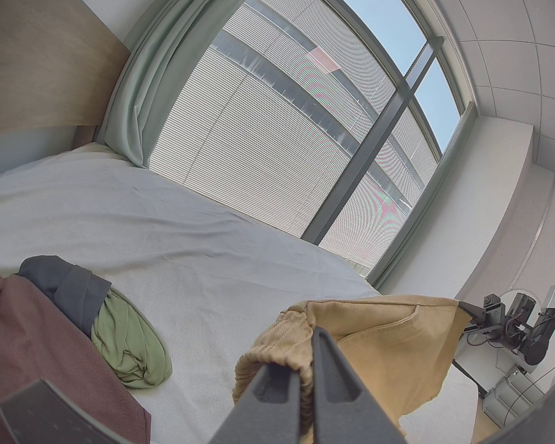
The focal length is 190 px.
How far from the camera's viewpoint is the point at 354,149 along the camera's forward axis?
1.450 m

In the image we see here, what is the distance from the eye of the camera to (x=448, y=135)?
1.652 metres

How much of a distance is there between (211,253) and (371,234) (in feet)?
5.298

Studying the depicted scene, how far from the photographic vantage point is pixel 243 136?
1.103 m

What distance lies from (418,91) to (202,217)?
210.0 centimetres

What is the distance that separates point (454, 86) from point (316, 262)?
8.632 ft

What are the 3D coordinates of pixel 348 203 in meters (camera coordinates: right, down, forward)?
(0.579, -0.155, 1.505)

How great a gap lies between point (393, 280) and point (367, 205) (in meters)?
0.962

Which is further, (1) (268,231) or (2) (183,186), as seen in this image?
(1) (268,231)

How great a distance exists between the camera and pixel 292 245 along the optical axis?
116.0 centimetres

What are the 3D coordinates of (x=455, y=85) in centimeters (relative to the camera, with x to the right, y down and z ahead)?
(203.5, -168.1, 137.7)

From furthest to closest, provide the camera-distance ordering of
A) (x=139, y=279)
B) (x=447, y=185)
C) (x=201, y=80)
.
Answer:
(x=447, y=185) > (x=201, y=80) > (x=139, y=279)

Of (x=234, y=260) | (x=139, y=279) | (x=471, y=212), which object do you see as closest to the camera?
(x=139, y=279)

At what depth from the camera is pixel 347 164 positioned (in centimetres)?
148.5

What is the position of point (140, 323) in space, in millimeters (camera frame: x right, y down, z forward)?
(-211, 148, 235)

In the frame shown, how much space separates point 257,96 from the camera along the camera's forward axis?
1.029 metres

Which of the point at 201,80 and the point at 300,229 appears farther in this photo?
the point at 300,229

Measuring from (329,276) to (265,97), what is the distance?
3.641 ft

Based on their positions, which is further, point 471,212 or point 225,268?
point 471,212

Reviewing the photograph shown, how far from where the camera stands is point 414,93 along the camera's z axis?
1291mm

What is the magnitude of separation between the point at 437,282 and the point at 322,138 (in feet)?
5.757

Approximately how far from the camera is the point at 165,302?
0.328m

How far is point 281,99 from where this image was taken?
1.085 metres
